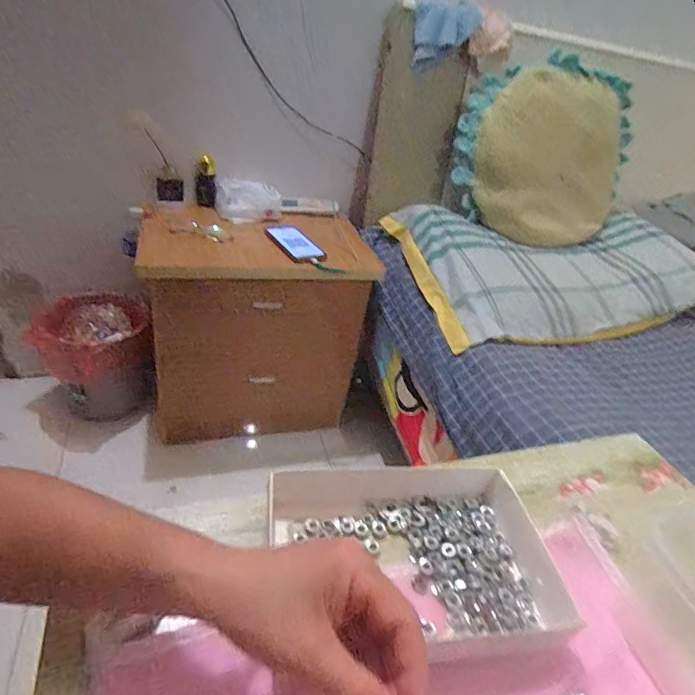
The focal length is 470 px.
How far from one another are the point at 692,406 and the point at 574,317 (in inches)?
9.85

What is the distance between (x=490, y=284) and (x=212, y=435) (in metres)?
0.651

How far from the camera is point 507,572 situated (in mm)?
367

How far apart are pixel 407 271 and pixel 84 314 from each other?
24.83 inches

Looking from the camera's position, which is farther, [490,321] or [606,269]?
[606,269]

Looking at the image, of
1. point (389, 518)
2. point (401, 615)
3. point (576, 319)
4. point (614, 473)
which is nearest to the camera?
point (401, 615)

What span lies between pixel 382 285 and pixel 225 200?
39.7 cm

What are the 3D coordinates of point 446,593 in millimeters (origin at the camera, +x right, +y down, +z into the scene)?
(73, 182, 346)

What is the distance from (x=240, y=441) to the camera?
102.5 centimetres

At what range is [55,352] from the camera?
863 mm

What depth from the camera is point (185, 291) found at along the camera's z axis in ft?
2.781

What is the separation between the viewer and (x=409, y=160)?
1564mm

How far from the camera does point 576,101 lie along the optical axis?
44.12 inches

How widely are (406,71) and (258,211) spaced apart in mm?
691

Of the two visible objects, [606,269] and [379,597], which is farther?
[606,269]

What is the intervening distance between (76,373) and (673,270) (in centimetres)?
130.3

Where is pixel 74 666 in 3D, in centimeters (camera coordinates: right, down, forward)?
(-16.2, 18.9, 27.8)

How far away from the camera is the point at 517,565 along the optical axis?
37.4 cm

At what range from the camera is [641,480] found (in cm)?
49.3

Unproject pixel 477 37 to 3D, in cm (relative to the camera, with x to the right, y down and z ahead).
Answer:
(35.2, -83.5, 126.2)

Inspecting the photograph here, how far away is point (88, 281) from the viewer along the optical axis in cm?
97.7

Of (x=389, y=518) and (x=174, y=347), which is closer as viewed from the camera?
(x=389, y=518)

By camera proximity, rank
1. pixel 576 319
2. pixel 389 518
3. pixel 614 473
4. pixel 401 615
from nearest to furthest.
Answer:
pixel 401 615, pixel 389 518, pixel 614 473, pixel 576 319
